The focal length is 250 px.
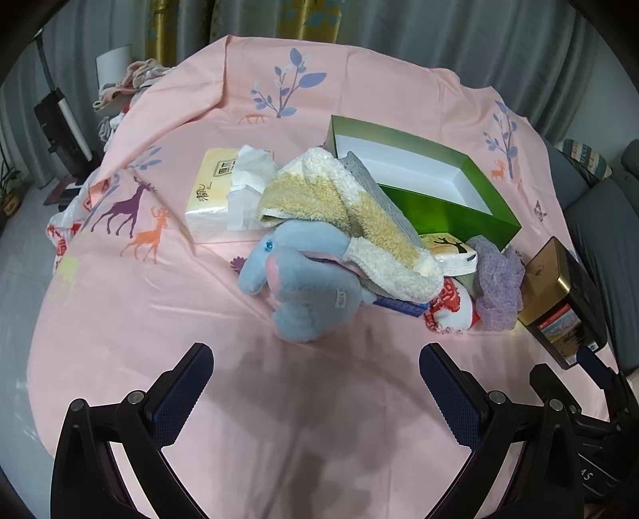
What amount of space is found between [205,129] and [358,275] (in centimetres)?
44.0

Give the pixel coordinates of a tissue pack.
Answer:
(224, 188)

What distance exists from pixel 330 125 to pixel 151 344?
0.350m

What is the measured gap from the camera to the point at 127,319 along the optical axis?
0.177m

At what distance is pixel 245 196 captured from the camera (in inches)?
7.90

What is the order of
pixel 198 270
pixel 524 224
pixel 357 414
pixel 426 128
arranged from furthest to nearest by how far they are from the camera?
pixel 426 128
pixel 524 224
pixel 198 270
pixel 357 414

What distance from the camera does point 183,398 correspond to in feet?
0.237

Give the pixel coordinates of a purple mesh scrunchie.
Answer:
(499, 288)

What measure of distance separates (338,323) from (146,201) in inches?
10.35

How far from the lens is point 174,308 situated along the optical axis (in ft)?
0.641

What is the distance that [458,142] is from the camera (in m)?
0.475

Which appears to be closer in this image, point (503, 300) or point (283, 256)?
point (283, 256)

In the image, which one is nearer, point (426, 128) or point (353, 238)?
point (353, 238)

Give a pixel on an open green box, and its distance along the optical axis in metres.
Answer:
[447, 208], 0.234 metres

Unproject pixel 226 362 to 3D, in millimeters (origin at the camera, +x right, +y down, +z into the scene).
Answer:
(-72, 72, 178)

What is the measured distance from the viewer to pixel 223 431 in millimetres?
145

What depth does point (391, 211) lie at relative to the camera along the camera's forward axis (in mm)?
181

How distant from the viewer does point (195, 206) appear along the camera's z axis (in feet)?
0.681

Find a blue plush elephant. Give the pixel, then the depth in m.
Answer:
(304,280), 0.142 m

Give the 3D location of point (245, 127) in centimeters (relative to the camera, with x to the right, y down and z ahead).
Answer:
(-13.8, -27.7, 39.7)

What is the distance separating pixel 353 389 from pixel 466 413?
5.08 inches
